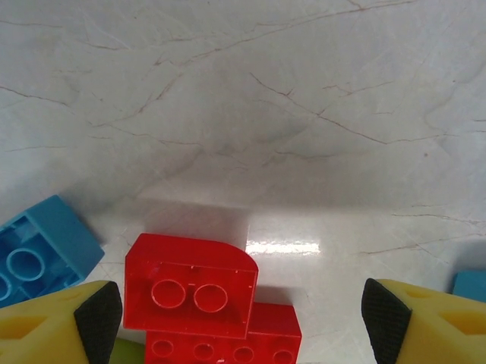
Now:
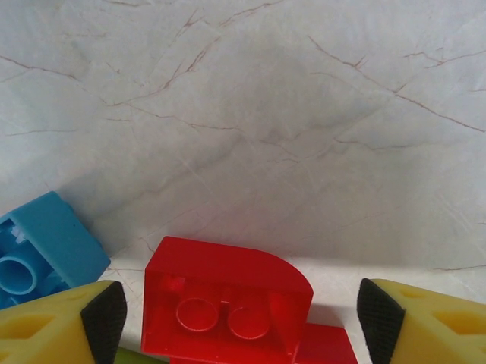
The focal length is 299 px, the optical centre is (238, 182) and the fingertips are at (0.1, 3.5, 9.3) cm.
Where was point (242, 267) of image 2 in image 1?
[204, 254]
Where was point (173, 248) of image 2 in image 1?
[148, 242]
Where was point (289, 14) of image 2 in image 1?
[235, 57]
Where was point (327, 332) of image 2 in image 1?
[278, 309]
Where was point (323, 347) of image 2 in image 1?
[273, 320]
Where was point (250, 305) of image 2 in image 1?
[210, 283]
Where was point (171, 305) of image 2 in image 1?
[147, 287]
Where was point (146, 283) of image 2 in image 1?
[127, 270]
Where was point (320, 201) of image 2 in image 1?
[267, 200]
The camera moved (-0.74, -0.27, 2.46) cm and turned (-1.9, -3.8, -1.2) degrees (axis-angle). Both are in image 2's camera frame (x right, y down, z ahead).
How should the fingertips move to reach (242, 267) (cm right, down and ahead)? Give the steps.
Same point in image 1: (204, 254)
Lens distortion: small
Without the rotation = (204, 254) rotated by (1.9, 3.8, 1.2) degrees = (223, 243)
Parallax in y = 243 - 267 = -24 px
Pixels from centre = 243 - 182 = 61 px
Depth = (focal length * move down - pixels from centre * move ahead) / parallax = (299 * (-0.27) - 61 * 2.46) / (-24) = (-80.73 - 150.06) / (-24) = -230.79 / (-24) = 9.6 cm
Right of the camera = (x - centre x) * depth / focal length = (242 - 238) * 9.6 / 299 = 0.1 cm
Down from the camera = (y - centre y) * depth / focal length = (267 - 182) * 9.6 / 299 = 2.7 cm
From the fingertips = (right, down, depth) - fingertips = (0.1, 2.7, 9.6) - (0.1, 3.5, 9.3) = (0.0, -0.8, 0.3) cm
Between the fingers? maybe
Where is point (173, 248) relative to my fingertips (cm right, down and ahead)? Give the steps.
Same point in image 1: (148, 242)
Lens distortion: small
Without the rotation = (148, 242) rotated by (1.9, 3.8, 1.2) degrees = (169, 229)
Parallax in y = 229 - 248 = -19 px
Pixels from centre = 229 - 182 = 47 px
Depth = (focal length * move down - pixels from centre * move ahead) / parallax = (299 * (-0.27) - 47 * 2.46) / (-19) = (-80.73 - 115.62) / (-19) = -196.35 / (-19) = 10.3 cm
Right of the camera = (x - centre x) * depth / focal length = (173 - 238) * 10.3 / 299 = -2.2 cm
Down from the camera = (y - centre y) * depth / focal length = (248 - 182) * 10.3 / 299 = 2.3 cm
From the fingertips = (right, down, depth) - fingertips = (-2.2, 2.3, 10.3) - (0.1, 3.5, 9.3) = (-2.3, -1.2, 1.0) cm
Between the fingers? no
